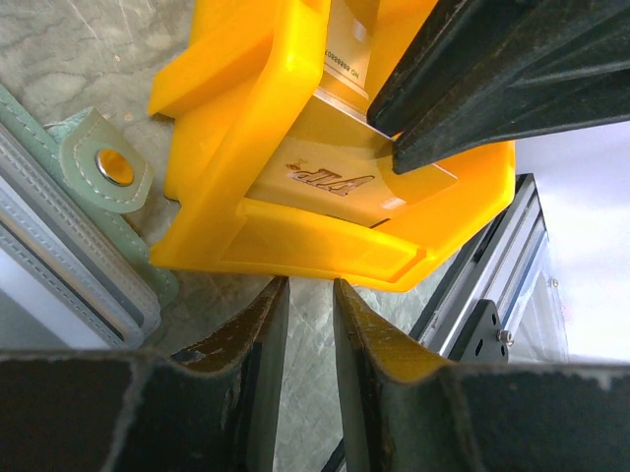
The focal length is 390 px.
### which one is more distant the point at (157, 336) or the point at (81, 129)
point at (157, 336)

### Find the depth of the point at (67, 189). Answer in cm.
11

### For this image, determine the depth of the point at (542, 54). Answer in cm.
8

